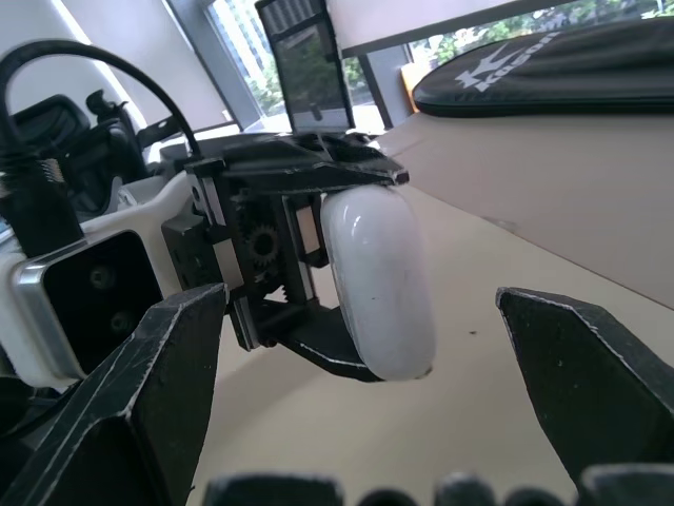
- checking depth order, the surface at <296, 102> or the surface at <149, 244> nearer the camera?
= surface at <149, 244>
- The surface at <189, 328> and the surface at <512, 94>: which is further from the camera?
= surface at <512, 94>
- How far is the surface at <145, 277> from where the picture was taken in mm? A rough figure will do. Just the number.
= 152
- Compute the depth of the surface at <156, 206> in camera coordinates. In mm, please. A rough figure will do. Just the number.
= 158
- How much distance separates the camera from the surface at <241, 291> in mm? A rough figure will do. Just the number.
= 154
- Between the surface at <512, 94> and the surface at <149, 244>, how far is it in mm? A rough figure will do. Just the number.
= 491
